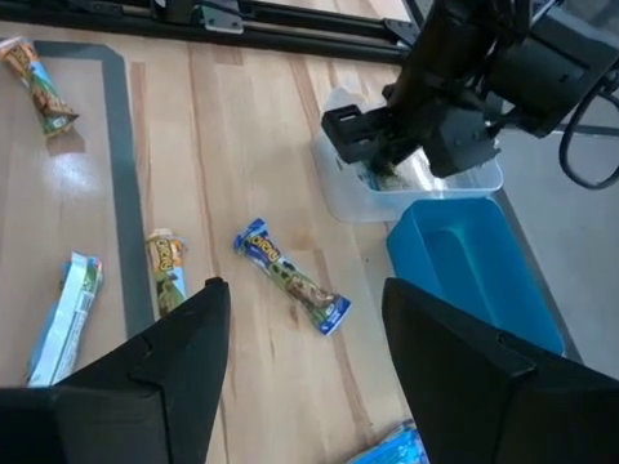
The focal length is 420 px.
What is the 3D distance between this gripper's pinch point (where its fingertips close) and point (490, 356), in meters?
0.050

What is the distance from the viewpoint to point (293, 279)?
410 mm

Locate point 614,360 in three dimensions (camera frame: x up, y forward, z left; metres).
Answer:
(-0.510, 1.751, -1.206)

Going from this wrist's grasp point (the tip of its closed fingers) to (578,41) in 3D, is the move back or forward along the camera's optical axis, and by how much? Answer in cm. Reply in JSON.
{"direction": "forward", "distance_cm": 18.6}

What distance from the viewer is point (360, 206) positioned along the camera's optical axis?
1.501ft

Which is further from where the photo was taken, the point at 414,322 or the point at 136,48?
the point at 136,48

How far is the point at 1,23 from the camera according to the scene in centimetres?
44.5

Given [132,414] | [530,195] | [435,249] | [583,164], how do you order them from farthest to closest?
[583,164] → [530,195] → [435,249] → [132,414]

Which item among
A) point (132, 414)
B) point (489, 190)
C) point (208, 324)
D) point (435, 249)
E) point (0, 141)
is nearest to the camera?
point (132, 414)

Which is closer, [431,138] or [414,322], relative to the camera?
[414,322]

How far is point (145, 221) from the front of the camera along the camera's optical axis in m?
0.405

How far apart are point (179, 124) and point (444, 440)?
1.504 ft

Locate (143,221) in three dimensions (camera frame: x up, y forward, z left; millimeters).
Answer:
(11, 405, 165)

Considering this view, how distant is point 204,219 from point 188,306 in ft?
1.167

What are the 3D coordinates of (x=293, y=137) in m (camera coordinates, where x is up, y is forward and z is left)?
(0.118, 0.523, 0.021)

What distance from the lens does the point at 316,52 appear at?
0.602m

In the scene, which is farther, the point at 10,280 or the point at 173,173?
the point at 173,173

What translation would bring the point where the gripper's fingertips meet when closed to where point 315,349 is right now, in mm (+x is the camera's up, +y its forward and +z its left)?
(-97, 303, -3)

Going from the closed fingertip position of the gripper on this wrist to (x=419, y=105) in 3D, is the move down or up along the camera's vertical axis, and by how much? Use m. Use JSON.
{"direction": "up", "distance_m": 0.130}

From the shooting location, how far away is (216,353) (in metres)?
0.085

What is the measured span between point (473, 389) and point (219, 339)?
0.050 metres

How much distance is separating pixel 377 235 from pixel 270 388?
21.8 cm

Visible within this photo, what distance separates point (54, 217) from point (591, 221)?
234.0 centimetres

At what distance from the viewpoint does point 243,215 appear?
1.470 feet

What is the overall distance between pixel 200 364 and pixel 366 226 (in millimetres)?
439

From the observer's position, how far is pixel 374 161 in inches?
17.40

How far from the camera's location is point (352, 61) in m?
0.631
